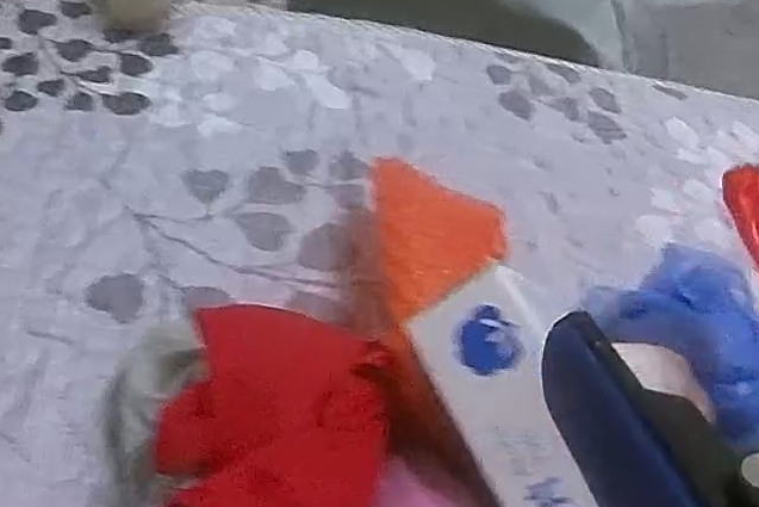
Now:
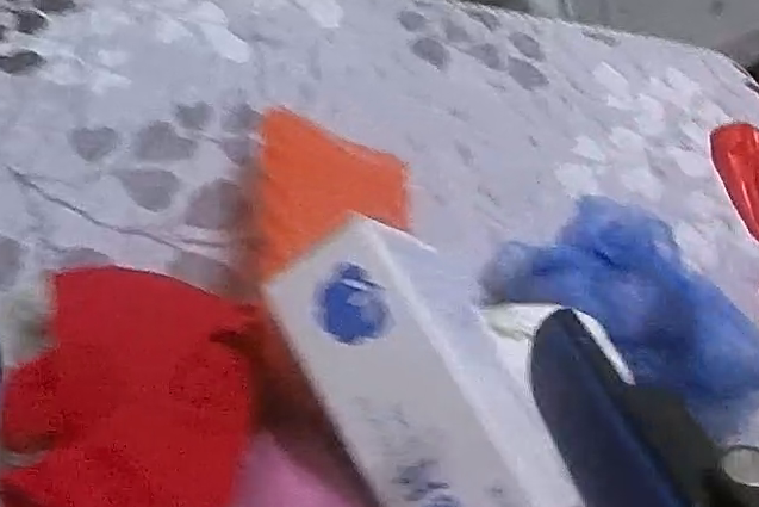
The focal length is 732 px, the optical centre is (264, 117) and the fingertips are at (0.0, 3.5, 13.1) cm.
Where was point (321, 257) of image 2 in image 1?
[458, 298]
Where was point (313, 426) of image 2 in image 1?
[446, 451]
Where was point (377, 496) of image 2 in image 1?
out of view
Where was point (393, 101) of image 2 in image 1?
[483, 152]
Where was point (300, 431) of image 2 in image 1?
[430, 456]
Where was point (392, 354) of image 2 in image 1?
[524, 386]
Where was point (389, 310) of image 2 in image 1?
[522, 346]
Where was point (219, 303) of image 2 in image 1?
[353, 340]
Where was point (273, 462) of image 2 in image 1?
[405, 484]
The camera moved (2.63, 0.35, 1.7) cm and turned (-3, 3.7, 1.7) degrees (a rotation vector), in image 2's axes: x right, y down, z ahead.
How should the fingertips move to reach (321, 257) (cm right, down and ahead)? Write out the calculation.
In image 1: (458, 298)
Lens distortion: too large to triangulate
Depth ≈ 16.7 cm
Right of the camera = (x − centre x) × depth ÷ focal length = (321 − 264) × 16.7 ÷ 732 = 1.3 cm
Down from the camera = (y − centre y) × depth ÷ focal length = (257 − 117) × 16.7 ÷ 732 = 3.2 cm
From the fingertips = (right, down, depth) − fingertips = (1.3, 3.2, 16.7) − (0.0, 3.5, 13.1) = (1.3, -0.3, 3.6) cm
Between the fingers? no
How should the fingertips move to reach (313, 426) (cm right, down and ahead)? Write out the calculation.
In image 1: (446, 451)
Lens distortion: too large to triangulate
Depth ≈ 17.0 cm
Right of the camera ≈ 1.2 cm
Down from the camera ≈ 7.7 cm
From the fingertips = (right, down, depth) − fingertips = (1.2, 7.7, 17.0) − (0.0, 3.5, 13.1) = (1.2, 4.2, 3.9) cm
Between the fingers? no
